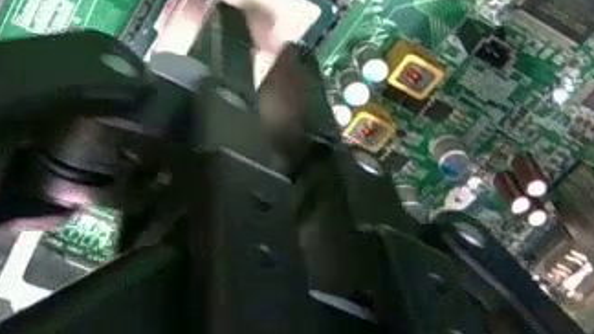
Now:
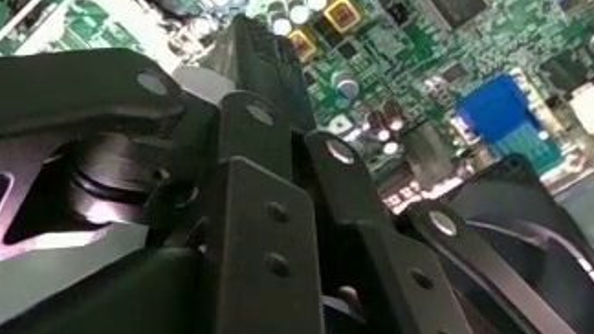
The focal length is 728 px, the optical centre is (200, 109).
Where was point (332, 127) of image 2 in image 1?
[449, 201]
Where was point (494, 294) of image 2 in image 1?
on the gripper
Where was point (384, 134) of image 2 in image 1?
[522, 203]
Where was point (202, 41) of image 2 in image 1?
hidden
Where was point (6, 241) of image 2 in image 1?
on the gripper
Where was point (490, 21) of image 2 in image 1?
out of view
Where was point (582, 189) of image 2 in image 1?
out of view
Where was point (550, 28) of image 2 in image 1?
out of view
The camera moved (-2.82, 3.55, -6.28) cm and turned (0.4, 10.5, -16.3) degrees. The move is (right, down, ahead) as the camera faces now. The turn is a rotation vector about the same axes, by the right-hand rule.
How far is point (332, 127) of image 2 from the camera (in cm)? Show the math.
Match in image 1: (449, 201)
Lens distortion: small
Corrected for the turn = (449, 201) rotated by (-0.4, -10.5, 16.3) degrees = (275, 248)
Parallax in y = 248 - 127 = 121 px
Pixels from centre = 248 - 109 = 139 px
Depth = (focal length * move down - pixels from centre * move ahead) / parallax = (728 * 3.55 - 139 * (-6.28)) / 121 = (2584.4 - (-872.92)) / 121 = 3457.32 / 121 = 28.6 cm
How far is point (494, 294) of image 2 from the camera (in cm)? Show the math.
Match in image 1: it moves with the camera, so can't triangulate
Depth ≈ 10.8 cm
